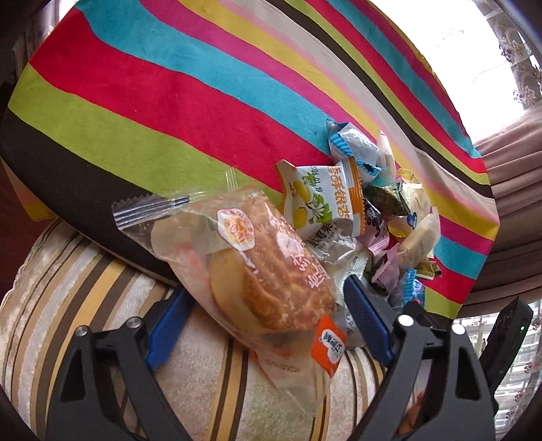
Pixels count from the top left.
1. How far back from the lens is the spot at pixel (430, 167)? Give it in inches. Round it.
14 in
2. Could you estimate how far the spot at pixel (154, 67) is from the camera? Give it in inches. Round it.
5 in
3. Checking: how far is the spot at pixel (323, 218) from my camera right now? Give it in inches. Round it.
5 in
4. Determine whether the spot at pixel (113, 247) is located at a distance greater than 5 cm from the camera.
Yes
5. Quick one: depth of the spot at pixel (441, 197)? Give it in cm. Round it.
35 cm
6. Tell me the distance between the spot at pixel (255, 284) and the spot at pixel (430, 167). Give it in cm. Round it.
48 cm
